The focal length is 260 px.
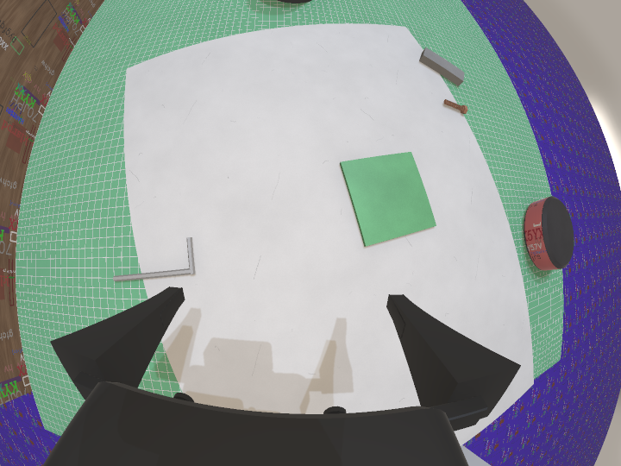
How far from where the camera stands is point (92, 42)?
192 millimetres

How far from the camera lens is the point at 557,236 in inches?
7.81

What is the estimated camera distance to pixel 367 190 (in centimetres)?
20.2

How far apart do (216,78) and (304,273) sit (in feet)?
0.630

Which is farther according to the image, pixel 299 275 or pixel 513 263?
pixel 513 263

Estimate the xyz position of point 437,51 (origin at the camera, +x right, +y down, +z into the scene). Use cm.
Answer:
(16.7, -23.8, 25.8)

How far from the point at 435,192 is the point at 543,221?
5.39 inches

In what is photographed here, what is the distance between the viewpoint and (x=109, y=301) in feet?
0.528

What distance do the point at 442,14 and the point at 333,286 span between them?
45.5 centimetres

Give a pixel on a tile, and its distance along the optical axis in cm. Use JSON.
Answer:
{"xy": [387, 197], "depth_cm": 20.4}

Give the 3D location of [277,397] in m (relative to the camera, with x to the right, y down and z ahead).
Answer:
(-0.025, 0.123, 0.169)

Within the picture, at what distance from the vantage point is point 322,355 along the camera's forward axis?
0.180 m

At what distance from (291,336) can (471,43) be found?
0.469 meters

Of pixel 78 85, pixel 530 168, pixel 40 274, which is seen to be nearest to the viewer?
pixel 40 274

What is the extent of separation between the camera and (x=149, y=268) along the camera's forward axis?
0.171 m

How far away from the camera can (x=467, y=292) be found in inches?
8.10

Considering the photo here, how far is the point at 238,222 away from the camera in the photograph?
187mm

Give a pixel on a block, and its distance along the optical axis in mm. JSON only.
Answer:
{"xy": [442, 66], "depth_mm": 237}

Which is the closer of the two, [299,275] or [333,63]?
[299,275]

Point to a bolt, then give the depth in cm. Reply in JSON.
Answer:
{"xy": [457, 107], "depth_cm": 23.4}

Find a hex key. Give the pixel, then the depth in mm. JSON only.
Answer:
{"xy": [164, 273], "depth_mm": 168}

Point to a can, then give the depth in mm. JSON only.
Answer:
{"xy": [548, 234], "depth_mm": 196}
